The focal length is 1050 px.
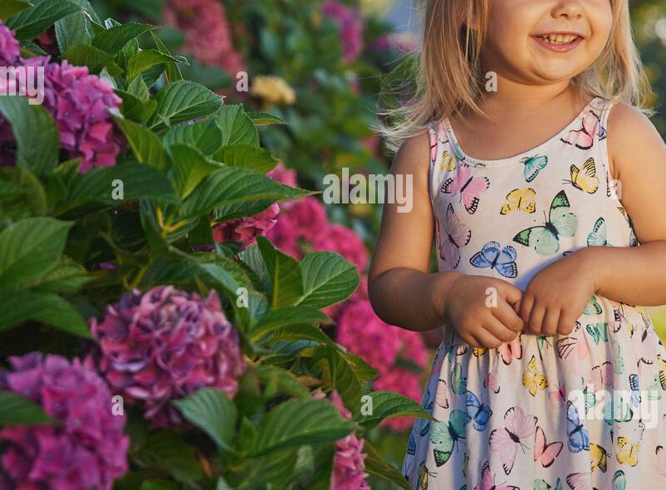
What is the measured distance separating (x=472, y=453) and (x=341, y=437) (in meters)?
0.70

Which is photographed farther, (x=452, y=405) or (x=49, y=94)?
(x=452, y=405)

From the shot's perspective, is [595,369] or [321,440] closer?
[321,440]

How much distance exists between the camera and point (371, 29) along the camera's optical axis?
484 centimetres

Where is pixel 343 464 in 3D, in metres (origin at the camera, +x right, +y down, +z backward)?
(0.01, 0.30, -1.43)

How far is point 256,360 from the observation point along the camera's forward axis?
1454 millimetres

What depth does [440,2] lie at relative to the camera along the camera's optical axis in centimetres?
224

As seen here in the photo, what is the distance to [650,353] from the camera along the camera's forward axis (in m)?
2.00

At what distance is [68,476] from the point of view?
1125 mm

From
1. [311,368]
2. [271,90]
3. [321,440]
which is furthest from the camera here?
[271,90]

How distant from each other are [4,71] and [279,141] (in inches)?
95.3

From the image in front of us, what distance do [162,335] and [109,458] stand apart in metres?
0.17

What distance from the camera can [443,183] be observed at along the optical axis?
6.95 ft

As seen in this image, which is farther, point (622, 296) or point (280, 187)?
point (622, 296)

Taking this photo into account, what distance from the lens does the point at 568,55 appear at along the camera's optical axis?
2022mm

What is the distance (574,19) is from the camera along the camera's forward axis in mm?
1997

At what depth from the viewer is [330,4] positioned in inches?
170

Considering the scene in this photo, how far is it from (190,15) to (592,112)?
2.17 meters

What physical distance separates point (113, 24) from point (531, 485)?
112 centimetres

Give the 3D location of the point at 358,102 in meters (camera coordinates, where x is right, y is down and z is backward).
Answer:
(0.10, -0.56, -4.10)

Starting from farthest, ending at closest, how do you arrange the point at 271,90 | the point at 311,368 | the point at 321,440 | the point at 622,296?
the point at 271,90, the point at 622,296, the point at 311,368, the point at 321,440

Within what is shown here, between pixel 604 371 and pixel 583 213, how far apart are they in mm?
300

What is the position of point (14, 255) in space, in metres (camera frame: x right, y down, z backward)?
(-0.38, 0.01, -1.26)
